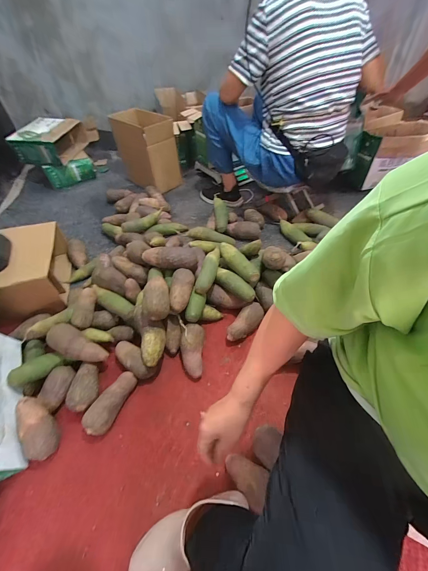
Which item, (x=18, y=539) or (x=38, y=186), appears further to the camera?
(x=38, y=186)

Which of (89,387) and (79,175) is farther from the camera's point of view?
(79,175)

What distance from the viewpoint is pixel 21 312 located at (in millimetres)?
851

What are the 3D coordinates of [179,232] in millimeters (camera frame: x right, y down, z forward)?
(-155, -236, 1130)

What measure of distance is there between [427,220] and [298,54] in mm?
972

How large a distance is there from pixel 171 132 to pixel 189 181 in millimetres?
285

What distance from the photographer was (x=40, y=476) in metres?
0.590

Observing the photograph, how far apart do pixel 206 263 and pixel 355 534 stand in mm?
699

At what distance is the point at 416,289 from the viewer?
0.162 metres

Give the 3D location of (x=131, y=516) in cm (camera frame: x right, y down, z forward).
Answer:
(-18.1, 50.5, 53.1)

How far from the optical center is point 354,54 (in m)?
0.880

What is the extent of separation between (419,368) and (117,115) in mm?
1682

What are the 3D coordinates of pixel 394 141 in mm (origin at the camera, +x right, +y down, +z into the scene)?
(897, -712, 1249)

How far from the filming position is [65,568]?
47.8 cm

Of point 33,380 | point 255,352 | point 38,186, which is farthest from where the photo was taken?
point 38,186

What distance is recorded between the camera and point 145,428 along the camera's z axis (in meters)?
0.649

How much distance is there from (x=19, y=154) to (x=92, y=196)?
418 mm

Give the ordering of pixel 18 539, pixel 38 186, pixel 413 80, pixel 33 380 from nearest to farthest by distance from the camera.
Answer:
1. pixel 18 539
2. pixel 33 380
3. pixel 413 80
4. pixel 38 186

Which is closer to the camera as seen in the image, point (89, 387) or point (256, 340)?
point (256, 340)

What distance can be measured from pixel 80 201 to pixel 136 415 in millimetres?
1491

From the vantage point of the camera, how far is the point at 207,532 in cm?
37.4

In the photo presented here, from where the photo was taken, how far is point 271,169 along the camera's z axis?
1048mm

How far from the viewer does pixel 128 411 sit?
681 mm
